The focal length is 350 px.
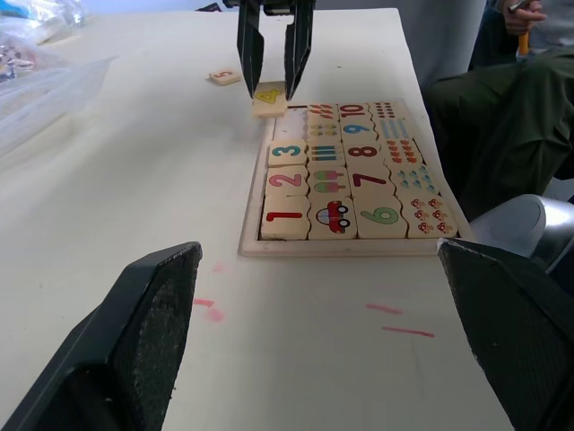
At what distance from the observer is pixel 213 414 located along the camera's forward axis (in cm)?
13.3

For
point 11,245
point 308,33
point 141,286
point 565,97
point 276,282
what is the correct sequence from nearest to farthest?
point 141,286 → point 276,282 → point 11,245 → point 308,33 → point 565,97

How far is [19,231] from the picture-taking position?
220 mm

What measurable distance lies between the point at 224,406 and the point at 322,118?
0.244m

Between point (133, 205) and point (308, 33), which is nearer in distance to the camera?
point (133, 205)

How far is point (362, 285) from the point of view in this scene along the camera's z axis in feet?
0.583

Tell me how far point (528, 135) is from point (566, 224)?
0.342m

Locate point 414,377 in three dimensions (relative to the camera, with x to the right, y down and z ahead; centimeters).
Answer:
(5.2, 6.6, 14.2)

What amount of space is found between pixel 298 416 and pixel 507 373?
0.084 m

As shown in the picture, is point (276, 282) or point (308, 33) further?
point (308, 33)

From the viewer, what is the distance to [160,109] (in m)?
0.356

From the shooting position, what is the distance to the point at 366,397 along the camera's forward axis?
0.136 metres

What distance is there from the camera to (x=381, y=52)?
0.468m

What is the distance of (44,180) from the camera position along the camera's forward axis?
10.45 inches

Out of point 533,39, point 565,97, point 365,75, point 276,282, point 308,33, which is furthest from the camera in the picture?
point 533,39

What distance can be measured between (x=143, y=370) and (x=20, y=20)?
705 millimetres

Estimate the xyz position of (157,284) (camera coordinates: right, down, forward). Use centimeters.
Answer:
(-2.6, 1.4, 7.0)

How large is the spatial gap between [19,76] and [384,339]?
491mm

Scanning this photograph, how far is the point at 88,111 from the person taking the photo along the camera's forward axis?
1.177ft

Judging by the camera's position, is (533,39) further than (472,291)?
Yes

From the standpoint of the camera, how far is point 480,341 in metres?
0.082

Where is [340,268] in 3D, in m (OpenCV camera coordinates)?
(0.028, 0.028, 0.187)

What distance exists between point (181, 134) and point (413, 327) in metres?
0.248
